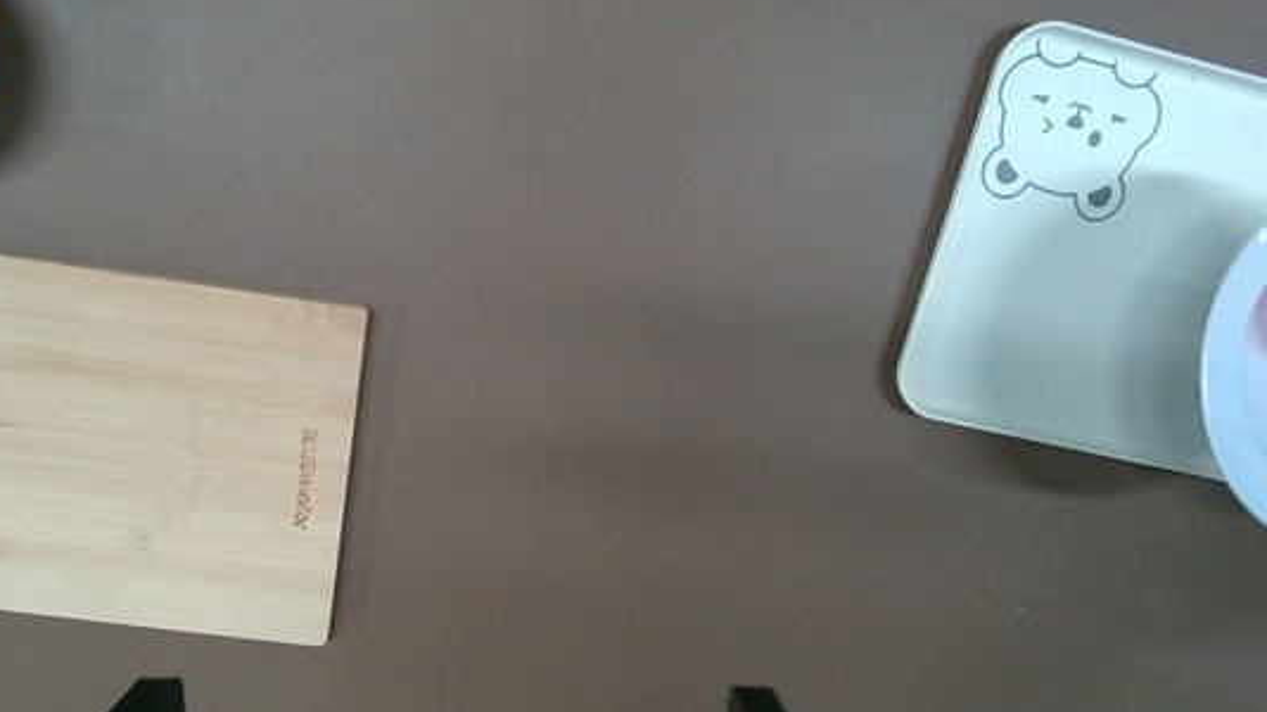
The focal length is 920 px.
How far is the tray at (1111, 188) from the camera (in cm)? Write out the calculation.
True span ≈ 26.9 cm
Edge pixels: (1055, 443), (1138, 45)
Span in pixels = √((1138 - 1055)² + (443 - 45)²) = 407 px
Distance = focal length × true span / span in pixels = 920 × 26.9 / 407 = 60.8 cm
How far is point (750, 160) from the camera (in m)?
0.59
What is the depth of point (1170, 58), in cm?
59.5
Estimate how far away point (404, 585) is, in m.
0.64
